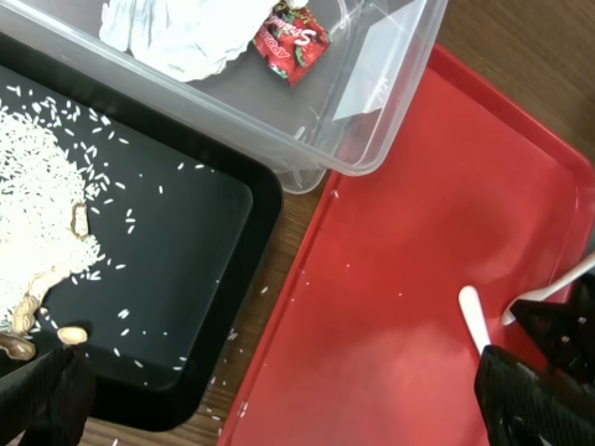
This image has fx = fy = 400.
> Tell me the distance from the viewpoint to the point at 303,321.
Measured from the camera, the point at 303,321 is 326 millimeters away.
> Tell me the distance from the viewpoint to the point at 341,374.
Measured from the camera, the point at 341,374 is 341 millimeters away.
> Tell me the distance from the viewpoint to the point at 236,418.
Measured from the camera, the point at 236,418 is 308 millimeters away.
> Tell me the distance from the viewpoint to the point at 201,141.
Measured from the camera, the point at 201,141 is 271 millimeters away.
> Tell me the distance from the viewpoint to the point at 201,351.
Measured from the camera, the point at 201,351 is 287 millimeters away.
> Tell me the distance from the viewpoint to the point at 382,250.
Measured from the camera, the point at 382,250 is 351 millimeters away.
